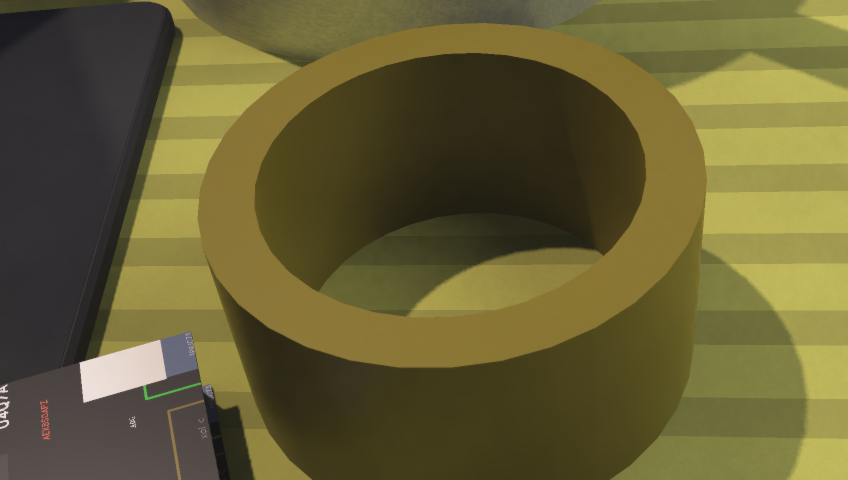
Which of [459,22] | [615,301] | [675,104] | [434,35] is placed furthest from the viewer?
[459,22]

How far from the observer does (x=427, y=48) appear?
0.260m

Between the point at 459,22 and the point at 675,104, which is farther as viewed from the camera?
the point at 459,22

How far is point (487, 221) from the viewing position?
11.37 inches

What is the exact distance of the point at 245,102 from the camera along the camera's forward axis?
333 millimetres

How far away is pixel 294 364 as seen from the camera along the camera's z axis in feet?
0.689

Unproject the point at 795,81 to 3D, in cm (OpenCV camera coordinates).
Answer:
(9.8, -4.2, 31.4)

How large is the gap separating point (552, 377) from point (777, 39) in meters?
0.165

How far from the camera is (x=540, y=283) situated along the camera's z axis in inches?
10.73

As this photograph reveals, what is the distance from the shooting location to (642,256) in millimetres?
209

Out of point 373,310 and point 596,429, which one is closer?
point 596,429

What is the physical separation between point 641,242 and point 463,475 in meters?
0.053

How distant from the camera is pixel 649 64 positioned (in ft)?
1.068

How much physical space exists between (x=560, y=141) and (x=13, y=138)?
0.495 feet

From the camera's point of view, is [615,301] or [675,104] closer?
[615,301]

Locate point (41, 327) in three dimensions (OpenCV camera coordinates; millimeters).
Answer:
(-86, 20, 268)

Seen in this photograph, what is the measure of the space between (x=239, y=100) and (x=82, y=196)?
0.056 m

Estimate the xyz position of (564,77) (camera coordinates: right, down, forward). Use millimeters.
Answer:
(30, -34, 251)

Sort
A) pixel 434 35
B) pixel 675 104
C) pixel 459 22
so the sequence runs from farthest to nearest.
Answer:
pixel 459 22 > pixel 434 35 > pixel 675 104

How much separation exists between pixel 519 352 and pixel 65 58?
0.202 m

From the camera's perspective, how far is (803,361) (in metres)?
0.249

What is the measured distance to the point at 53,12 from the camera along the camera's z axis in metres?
0.362

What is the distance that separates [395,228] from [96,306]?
0.073 m
